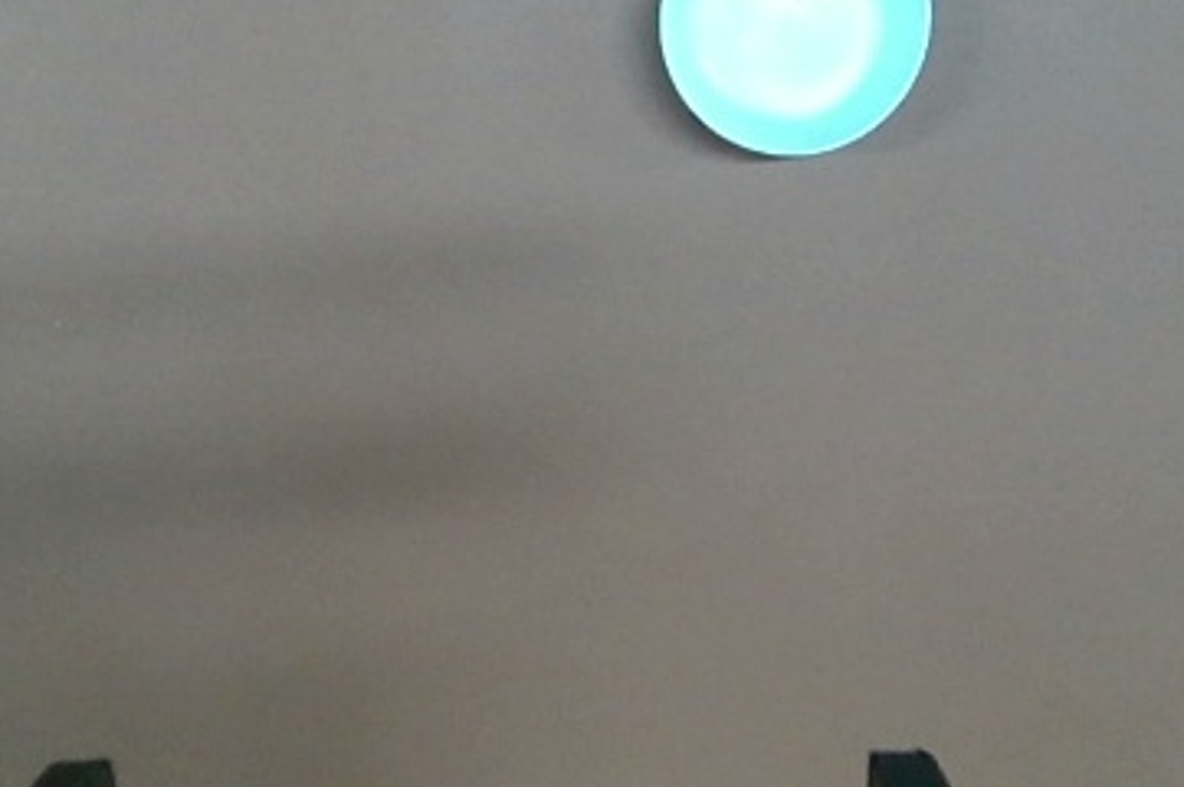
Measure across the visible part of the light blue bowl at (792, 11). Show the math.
Physical size ≈ 12.3 cm
Opposite edges: (660, 19), (929, 19)
Size in the image = 929 − 660 = 269 px
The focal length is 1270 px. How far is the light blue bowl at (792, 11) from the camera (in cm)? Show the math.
Distance = focal length × physical size ÷ size in the image = 1270 × 12.3 ÷ 269 = 58.1 cm
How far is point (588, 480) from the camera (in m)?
0.665
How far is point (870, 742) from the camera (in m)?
0.690
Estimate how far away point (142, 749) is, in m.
0.712
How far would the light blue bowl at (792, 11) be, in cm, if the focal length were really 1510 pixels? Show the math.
Distance = focal length × physical size ÷ size in the image = 1510 × 12.3 ÷ 269 = 69.0 cm
